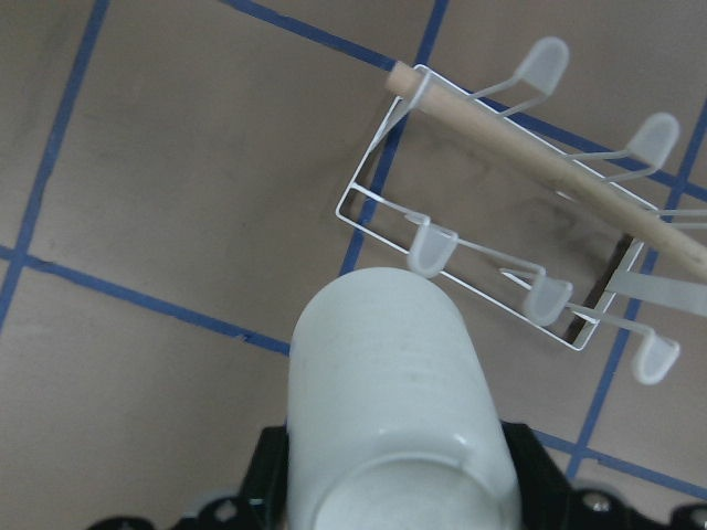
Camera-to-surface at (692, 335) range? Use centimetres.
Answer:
43.0cm.
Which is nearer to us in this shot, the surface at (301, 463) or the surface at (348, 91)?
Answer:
The surface at (301, 463).
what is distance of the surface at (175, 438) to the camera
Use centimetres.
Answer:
41.3cm.
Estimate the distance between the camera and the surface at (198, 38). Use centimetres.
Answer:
38.0cm.
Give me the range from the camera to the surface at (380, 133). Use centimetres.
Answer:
39.3cm.
